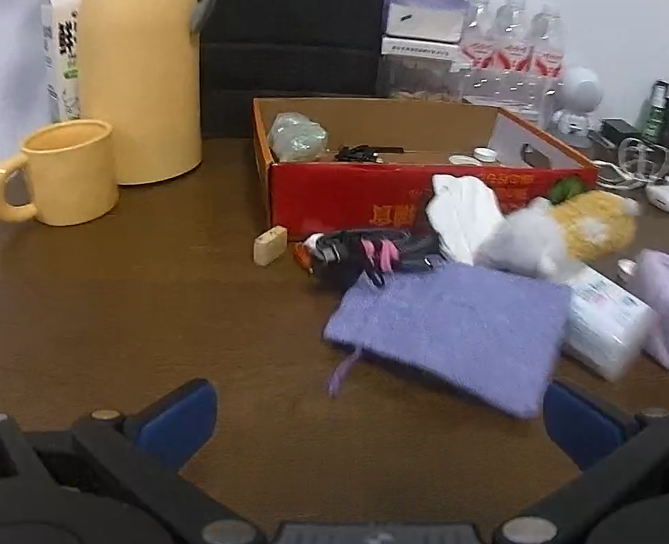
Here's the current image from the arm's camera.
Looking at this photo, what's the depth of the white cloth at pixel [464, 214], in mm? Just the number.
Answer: 386
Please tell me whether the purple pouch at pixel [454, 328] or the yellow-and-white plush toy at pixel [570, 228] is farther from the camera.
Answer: yellow-and-white plush toy
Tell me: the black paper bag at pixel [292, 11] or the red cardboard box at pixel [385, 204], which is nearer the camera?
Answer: red cardboard box
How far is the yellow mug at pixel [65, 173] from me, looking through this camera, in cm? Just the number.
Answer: 41.5
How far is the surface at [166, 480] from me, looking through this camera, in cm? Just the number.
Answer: 7.3
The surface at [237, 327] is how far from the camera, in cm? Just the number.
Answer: 34.2
